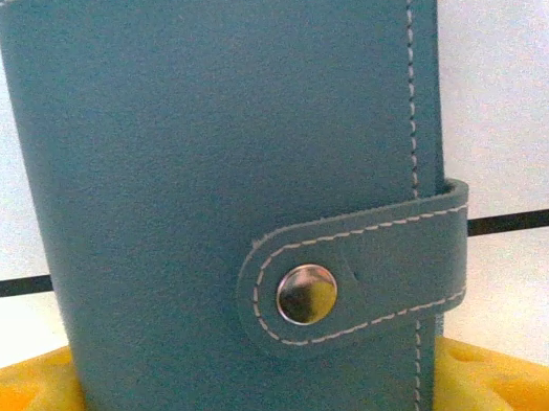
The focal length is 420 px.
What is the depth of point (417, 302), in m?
0.07
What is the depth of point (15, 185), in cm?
8.9
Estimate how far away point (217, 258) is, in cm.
6.1
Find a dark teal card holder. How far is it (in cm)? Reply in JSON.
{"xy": [222, 193], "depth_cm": 6.0}
